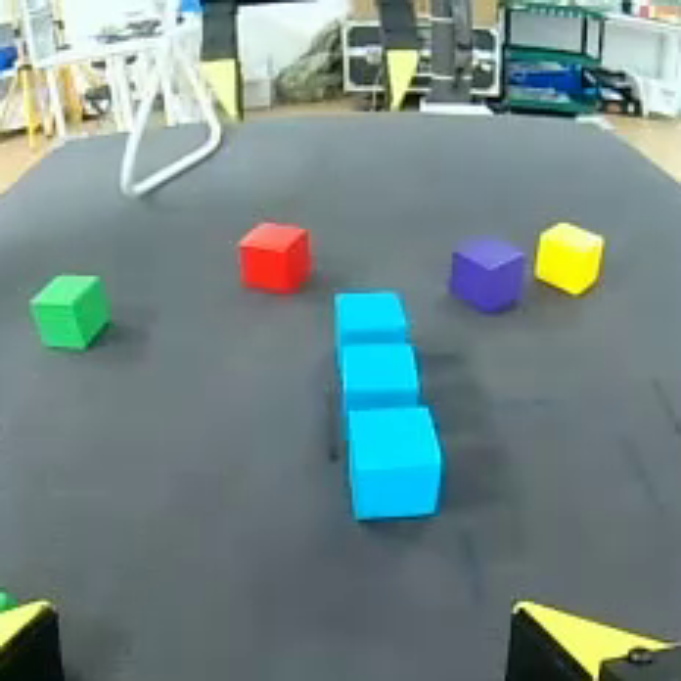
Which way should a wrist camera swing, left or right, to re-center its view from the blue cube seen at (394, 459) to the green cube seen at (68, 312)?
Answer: Left
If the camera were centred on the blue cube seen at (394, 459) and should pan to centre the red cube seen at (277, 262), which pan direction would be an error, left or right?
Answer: Right
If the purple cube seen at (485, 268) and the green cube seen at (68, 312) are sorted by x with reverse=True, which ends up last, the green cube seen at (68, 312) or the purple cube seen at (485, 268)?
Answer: The green cube
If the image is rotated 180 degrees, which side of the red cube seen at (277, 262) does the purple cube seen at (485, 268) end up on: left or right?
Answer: Left
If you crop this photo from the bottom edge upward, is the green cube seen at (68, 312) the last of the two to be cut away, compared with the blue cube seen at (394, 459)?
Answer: Yes
